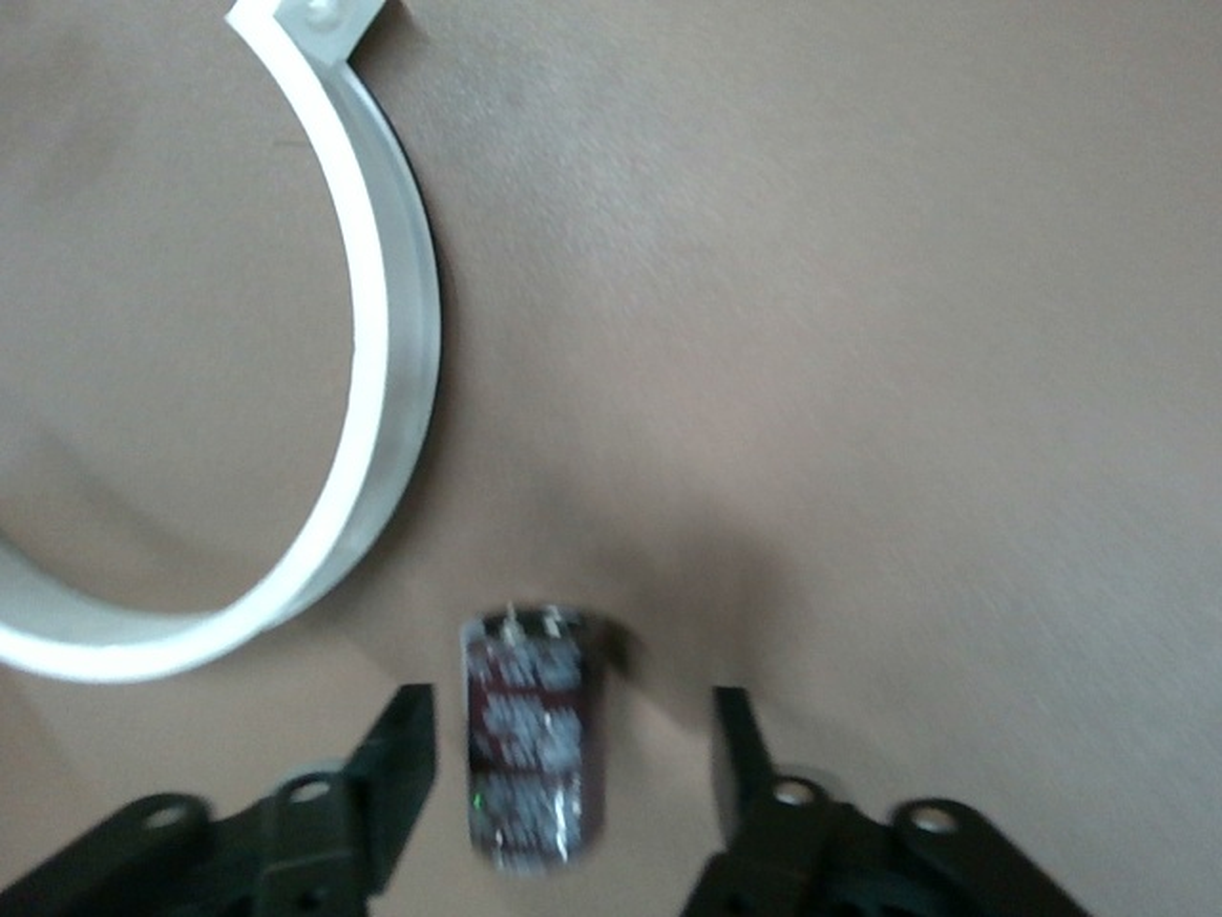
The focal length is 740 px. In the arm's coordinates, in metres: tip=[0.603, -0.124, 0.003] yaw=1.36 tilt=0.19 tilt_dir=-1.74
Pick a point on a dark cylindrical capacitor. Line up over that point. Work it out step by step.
Dark cylindrical capacitor: at (537, 667)
Spot straight below the gripper: (570, 746)
Gap right in the picture ≈ -0.001 m
Gap up in the picture ≈ 0.026 m
Picture right, in the arm's axes = (cos(yaw), sin(yaw)) = (cos(1.36), sin(1.36)) = (0.209, 0.978)
Picture up, in the arm's axes = (-sin(yaw), cos(yaw)) = (-0.978, 0.209)
Move = gap right · picture right + gap up · picture up = -0.001 · (0.209, 0.978) + 0.026 · (-0.978, 0.209) = (-0.026, 0.004) m
Target = tip + move = (0.603, -0.124) + (-0.026, 0.004) = (0.577, -0.120) m
Length of the move = √((-0.026)² + 0.004²) = 0.026 m
Lined up already (within 0.02 m)? 0.026 ≥ 0.02, so no
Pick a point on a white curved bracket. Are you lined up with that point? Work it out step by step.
White curved bracket: at (58, 631)
Spot straight below the gripper: (570, 746)
Gap right in the picture ≈ -0.126 m
Gap up in the picture ≈ 0.023 m
Picture right, in the arm's axes = (cos(yaw), sin(yaw)) = (cos(1.36), sin(1.36)) = (0.209, 0.978)
Picture up, in the arm's axes = (-sin(yaw), cos(yaw)) = (-0.978, 0.209)
Move = gap right · picture right + gap up · picture up = -0.126 · (0.209, 0.978) + 0.023 · (-0.978, 0.209) = (-0.049, -0.118) m
Target = tip + move = (0.603, -0.124) + (-0.049, -0.118) = (0.554, -0.242) m
Length of the move = √((-0.049)² + (-0.118)²) = 0.128 m
Lined up (within 0.02 m)? 0.128 ≥ 0.02, so no
